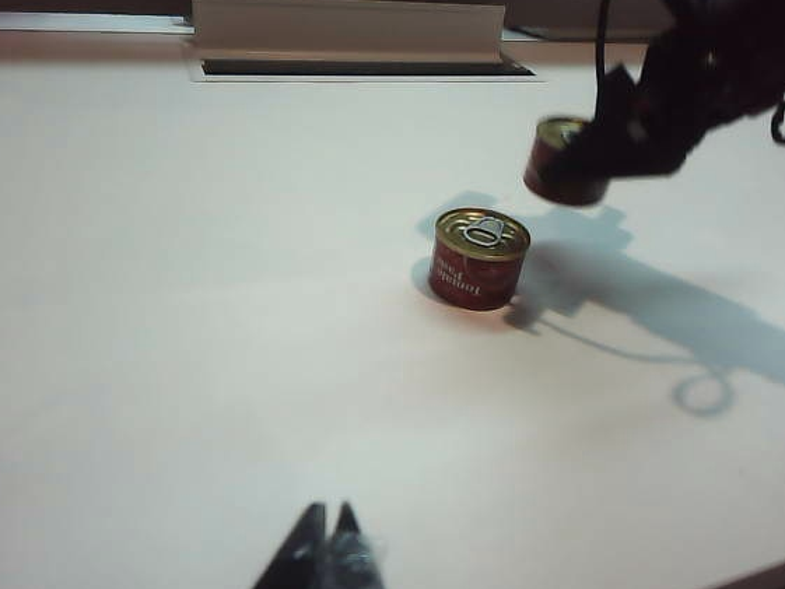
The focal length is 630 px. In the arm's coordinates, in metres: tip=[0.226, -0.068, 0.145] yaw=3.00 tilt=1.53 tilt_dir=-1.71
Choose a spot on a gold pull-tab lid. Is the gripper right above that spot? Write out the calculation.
Gold pull-tab lid: at (482, 258)
Going straight down, the gripper lands: below the image
Offset right in the image ≈ 0.061 m
Offset up in the image ≈ 0.238 m
Image right, in the arm's axes = (cos(yaw), sin(yaw)) = (cos(3.00), sin(3.00)) = (-0.990, 0.141)
Image up, in the arm's axes = (-sin(yaw), cos(yaw)) = (-0.141, -0.990)
Move = offset right × image right + offset up × image up = 0.061 × (-0.990, 0.141) + 0.238 × (-0.141, -0.990) = (-0.094, -0.227) m
Goal = tip + move = (0.226, -0.068) + (-0.094, -0.227) = (0.132, -0.295) m
Distance to move = √((-0.094)² + (-0.227)²) = 0.246 m
Lined up (within 0.02 m)? 0.246 ≥ 0.02, so no
